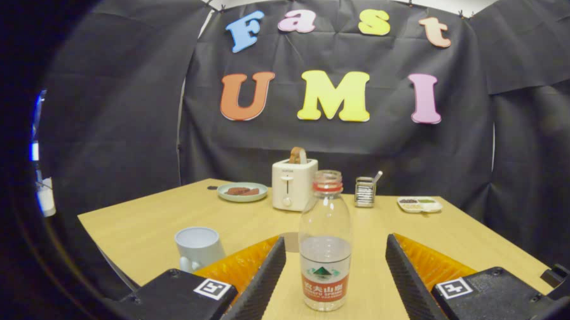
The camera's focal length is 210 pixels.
Tell which is farther away: the wooden bench located at [164, 221] or point [436, 121]. Reply in plain English.
=> Point [436, 121] is farther.
Does the gap between the lens and point [325, 124] exceed 46cm?
=> Yes
How far is point [344, 284] from me, looking through this camera? I need it in cm. Reply in plain English.
=> The depth is 21.4cm.
In this picture, how far from the camera is point [266, 23]? I need it in cm. Reply in plain English.
=> Looks like 113.0cm.
Could you estimate how far point [304, 85] is from the camera? I need it in cm. Reply in plain English.
=> Maybe 101.8cm.
